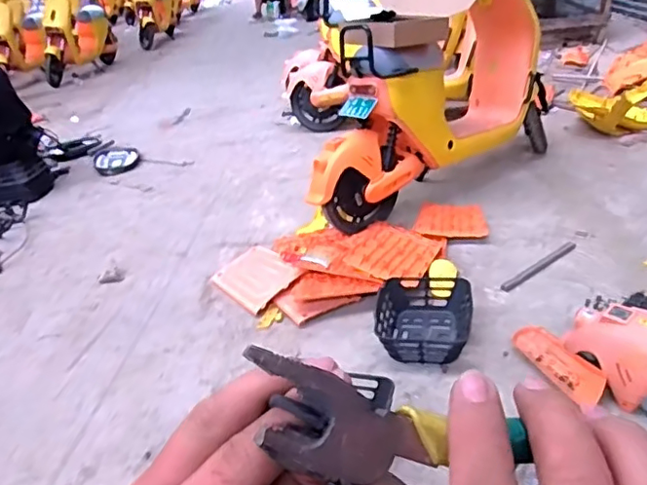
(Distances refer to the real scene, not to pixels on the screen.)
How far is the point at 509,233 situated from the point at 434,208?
351 millimetres

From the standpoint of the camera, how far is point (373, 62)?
7.797 feet

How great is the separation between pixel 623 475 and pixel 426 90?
2554 millimetres

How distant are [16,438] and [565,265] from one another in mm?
2036

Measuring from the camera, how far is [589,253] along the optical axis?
2.361m

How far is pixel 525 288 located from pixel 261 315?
996mm

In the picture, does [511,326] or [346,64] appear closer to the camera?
[511,326]

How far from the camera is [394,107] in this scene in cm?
250.4

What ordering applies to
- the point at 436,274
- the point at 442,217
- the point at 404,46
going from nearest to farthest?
the point at 436,274 < the point at 404,46 < the point at 442,217

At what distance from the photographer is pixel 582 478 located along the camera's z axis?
6.81 inches

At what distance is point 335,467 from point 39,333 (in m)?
2.374

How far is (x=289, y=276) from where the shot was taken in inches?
89.34

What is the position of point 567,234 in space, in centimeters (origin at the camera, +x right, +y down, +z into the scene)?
(107.7, -3.7, 254.2)

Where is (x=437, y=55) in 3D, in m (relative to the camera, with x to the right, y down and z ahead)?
(0.496, -0.816, 2.518)

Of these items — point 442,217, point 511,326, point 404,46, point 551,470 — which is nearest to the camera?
point 551,470

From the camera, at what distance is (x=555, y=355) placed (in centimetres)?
172.9

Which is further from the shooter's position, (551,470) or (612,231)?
(612,231)

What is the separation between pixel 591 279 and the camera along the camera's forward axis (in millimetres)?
2186

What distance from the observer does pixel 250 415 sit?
0.693ft

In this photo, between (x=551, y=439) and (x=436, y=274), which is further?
(x=436, y=274)

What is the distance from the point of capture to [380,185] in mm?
2540

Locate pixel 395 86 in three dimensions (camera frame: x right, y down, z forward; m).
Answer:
(0.308, -0.674, 2.481)

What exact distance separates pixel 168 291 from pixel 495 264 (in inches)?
53.77
